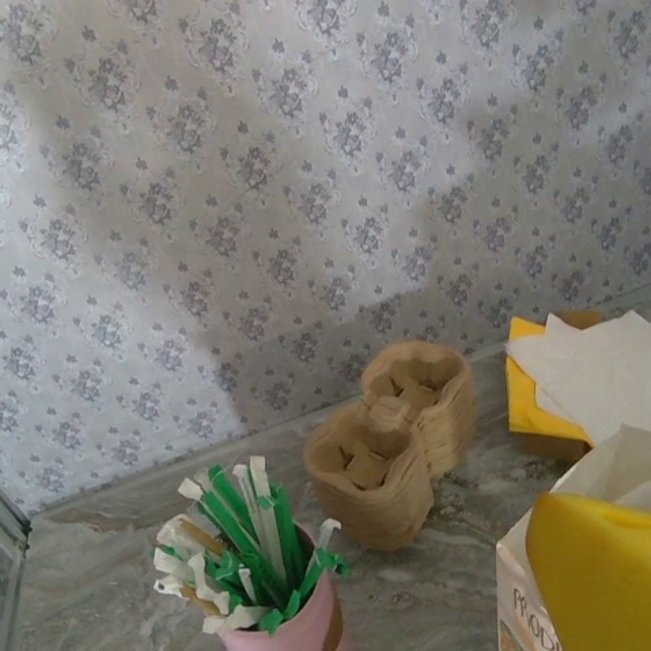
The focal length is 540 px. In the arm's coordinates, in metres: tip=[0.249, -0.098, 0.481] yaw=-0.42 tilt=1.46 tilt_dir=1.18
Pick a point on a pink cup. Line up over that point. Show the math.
Pink cup: at (295, 631)
Where the gripper would land: below the image
Gap right in the image: about -0.052 m
Gap up in the image: about 0.153 m
Image right, in the arm's axes = (cos(yaw), sin(yaw)) = (cos(-0.42), sin(-0.42)) = (0.913, -0.408)
Image up, in the arm's axes = (-sin(yaw), cos(yaw)) = (0.408, 0.913)
Move = gap right * image right + gap up * image up = -0.052 * (0.913, -0.408) + 0.153 * (0.408, 0.913) = (0.015, 0.161) m
Target = tip + move = (0.249, -0.098) + (0.015, 0.161) = (0.264, 0.063) m
Length of the move = sqrt(0.015^2 + 0.161^2) = 0.162 m
Already lined up (within 0.02 m)? 0.162 >= 0.02, so no
